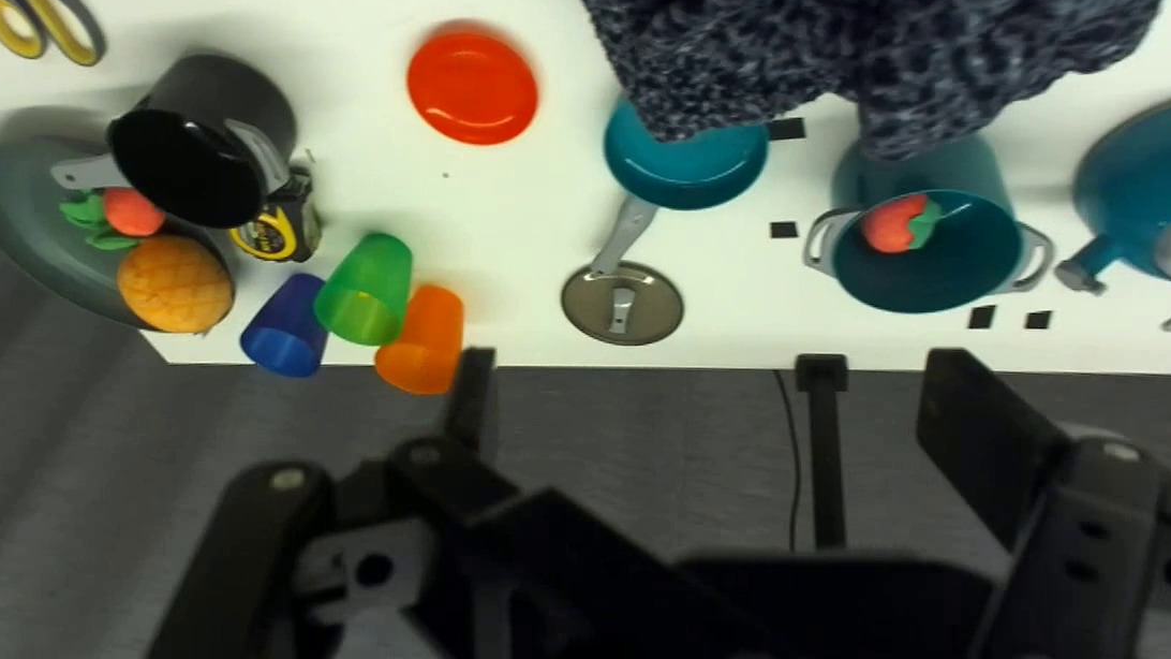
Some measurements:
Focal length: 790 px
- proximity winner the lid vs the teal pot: The teal pot
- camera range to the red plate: 56.5 centimetres
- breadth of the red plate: 9.4 centimetres
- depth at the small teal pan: 58.3 centimetres
